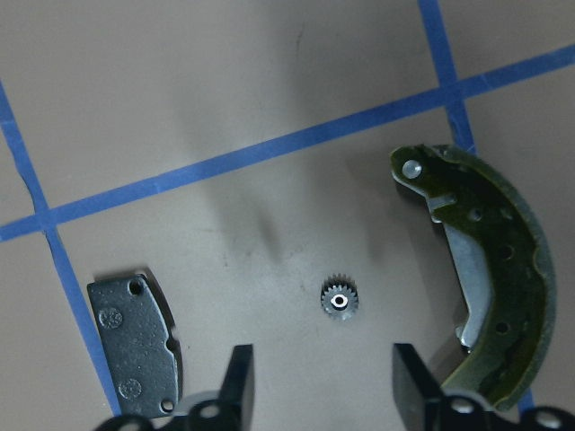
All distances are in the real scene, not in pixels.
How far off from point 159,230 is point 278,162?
0.080 metres

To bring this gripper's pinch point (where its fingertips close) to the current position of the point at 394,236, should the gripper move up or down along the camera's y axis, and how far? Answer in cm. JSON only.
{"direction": "up", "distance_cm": 4.6}

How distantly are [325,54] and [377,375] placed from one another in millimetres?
189

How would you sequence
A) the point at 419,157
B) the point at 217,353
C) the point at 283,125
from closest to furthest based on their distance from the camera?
the point at 419,157
the point at 283,125
the point at 217,353

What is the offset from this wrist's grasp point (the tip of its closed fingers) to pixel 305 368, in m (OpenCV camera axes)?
(-0.003, 0.035, 0.093)

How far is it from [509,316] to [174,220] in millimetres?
193

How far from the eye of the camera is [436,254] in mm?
238

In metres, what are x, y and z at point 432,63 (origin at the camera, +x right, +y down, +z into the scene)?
(0.076, -0.082, 0.223)

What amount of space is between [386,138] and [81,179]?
0.176 m

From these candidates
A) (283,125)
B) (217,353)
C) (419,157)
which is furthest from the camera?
(217,353)

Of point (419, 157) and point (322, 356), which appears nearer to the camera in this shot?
point (419, 157)

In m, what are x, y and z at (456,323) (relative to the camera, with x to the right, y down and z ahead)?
(0.098, 0.062, 0.244)

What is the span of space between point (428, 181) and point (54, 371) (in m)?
0.252

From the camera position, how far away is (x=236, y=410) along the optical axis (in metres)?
0.116

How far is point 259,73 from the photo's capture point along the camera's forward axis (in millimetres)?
228

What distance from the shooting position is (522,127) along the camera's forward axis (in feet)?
0.740

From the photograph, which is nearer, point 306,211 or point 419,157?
point 419,157

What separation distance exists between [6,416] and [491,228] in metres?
0.318

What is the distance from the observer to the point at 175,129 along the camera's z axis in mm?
235

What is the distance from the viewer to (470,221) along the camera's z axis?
0.217m

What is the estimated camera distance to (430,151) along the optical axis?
206 millimetres

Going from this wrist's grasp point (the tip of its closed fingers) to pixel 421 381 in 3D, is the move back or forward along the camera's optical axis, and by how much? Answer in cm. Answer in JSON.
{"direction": "back", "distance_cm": 3.4}

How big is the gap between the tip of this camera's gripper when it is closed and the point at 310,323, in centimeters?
8.8

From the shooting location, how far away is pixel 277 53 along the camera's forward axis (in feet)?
0.741

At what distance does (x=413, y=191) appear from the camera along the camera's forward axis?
0.764ft

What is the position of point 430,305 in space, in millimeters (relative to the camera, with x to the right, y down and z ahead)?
(82, 52, 243)
